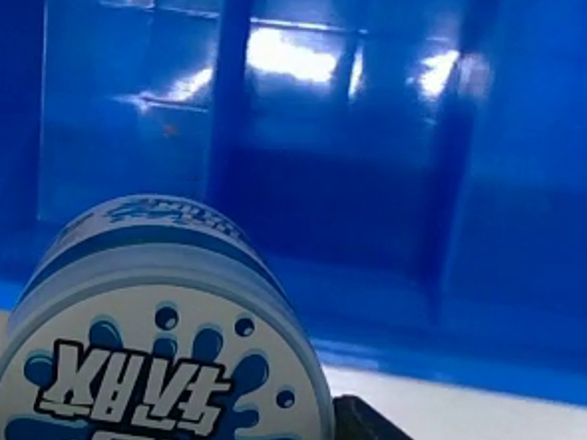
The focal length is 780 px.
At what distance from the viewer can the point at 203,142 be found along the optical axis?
311 mm

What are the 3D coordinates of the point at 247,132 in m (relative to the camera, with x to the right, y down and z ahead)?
(-0.019, -0.034, 0.312)

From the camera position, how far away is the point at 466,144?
30.7 centimetres

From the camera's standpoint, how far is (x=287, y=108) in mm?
309

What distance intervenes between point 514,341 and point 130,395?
0.553 ft

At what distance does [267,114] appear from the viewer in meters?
0.310

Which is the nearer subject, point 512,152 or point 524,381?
point 524,381

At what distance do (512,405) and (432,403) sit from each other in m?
0.032

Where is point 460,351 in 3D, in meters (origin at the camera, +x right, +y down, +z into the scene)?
(0.051, 0.041, 0.247)

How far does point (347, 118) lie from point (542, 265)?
0.094 m

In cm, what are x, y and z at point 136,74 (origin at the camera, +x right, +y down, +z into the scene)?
(-6.2, -5.6, 30.8)

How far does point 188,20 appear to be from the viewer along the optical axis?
303 mm

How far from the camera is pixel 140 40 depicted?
12.02 inches

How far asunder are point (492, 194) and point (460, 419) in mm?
97

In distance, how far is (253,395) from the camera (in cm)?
12.5

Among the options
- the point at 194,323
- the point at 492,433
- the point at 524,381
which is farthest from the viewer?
the point at 492,433

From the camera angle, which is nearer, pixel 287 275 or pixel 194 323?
pixel 194 323

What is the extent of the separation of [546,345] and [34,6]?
0.714 feet

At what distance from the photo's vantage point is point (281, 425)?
0.417 feet

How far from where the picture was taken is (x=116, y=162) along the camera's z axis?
316 mm

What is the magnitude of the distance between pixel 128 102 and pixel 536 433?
8.51 inches

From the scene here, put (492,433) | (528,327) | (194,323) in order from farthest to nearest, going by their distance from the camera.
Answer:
1. (492,433)
2. (528,327)
3. (194,323)

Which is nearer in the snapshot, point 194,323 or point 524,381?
point 194,323
